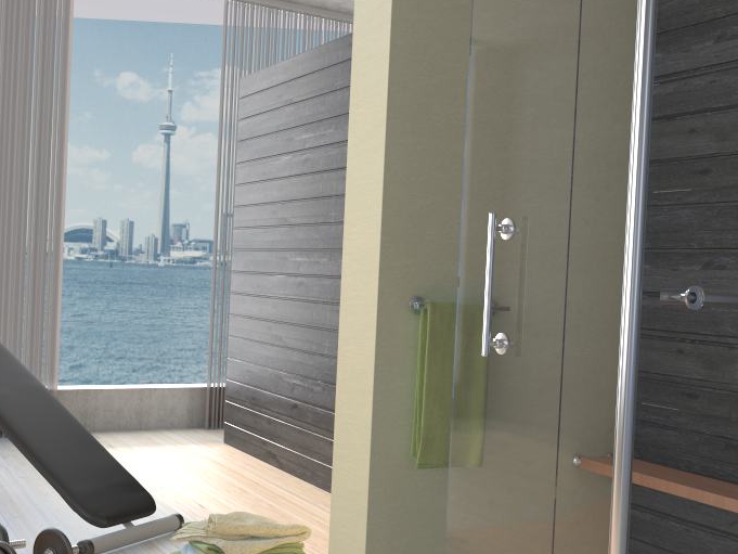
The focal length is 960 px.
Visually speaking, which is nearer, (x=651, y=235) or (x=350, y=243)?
(x=651, y=235)

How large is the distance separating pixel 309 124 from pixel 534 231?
9.98 ft

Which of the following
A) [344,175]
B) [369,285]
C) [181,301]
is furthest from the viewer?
[181,301]

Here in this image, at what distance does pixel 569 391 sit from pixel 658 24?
69 cm

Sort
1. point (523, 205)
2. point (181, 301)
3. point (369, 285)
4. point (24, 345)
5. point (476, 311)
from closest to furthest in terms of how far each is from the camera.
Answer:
point (523, 205)
point (476, 311)
point (369, 285)
point (24, 345)
point (181, 301)

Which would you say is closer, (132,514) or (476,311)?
(476,311)

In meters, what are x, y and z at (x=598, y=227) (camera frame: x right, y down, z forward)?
(0.43, -0.09, 1.78)

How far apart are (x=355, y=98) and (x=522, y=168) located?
724 millimetres

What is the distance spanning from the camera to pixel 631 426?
170 centimetres

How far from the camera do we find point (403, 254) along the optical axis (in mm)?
2455

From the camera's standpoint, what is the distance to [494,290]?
204 cm

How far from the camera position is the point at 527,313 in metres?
1.95

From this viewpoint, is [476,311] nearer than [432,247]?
Yes

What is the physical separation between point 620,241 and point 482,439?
569 mm

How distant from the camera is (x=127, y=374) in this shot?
3490 centimetres

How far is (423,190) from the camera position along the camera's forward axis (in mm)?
2480

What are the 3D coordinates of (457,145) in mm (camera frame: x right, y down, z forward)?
(234, -344, 2530)

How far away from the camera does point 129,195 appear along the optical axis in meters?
34.9

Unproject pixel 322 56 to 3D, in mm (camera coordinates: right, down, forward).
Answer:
(-227, -1075, 4726)

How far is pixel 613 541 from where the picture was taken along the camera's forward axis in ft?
5.60

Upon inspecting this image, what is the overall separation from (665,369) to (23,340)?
14.9 ft

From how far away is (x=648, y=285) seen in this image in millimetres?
1716

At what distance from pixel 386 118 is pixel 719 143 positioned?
34.9 inches
